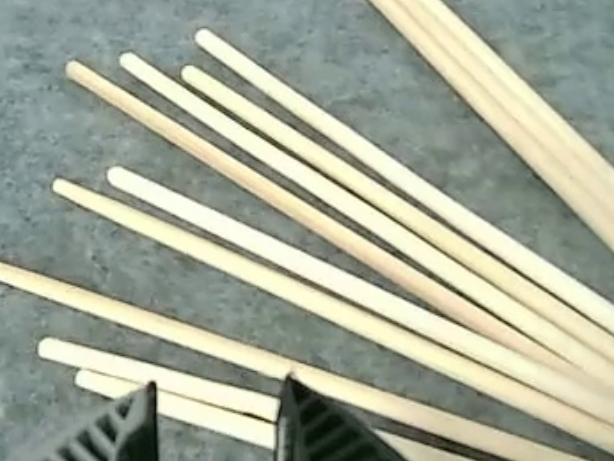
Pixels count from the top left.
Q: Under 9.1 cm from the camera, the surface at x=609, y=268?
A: no
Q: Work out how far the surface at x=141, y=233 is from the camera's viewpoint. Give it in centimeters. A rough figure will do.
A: 22 cm
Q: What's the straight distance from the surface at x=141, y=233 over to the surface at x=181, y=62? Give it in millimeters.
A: 65 mm
